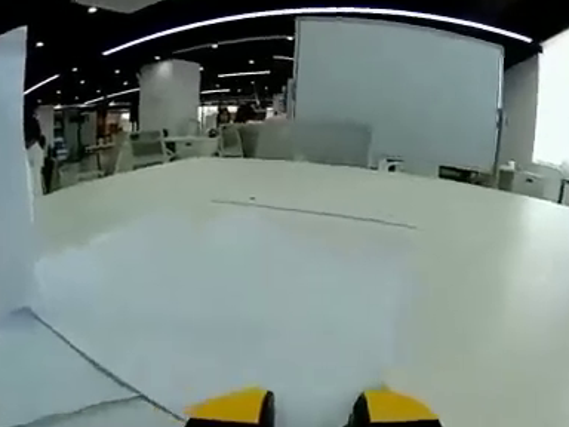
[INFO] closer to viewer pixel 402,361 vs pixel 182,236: pixel 402,361
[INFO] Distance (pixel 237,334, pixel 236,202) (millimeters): 318
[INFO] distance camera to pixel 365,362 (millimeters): 143
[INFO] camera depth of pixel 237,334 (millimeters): 166
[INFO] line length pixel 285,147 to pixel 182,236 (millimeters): 898
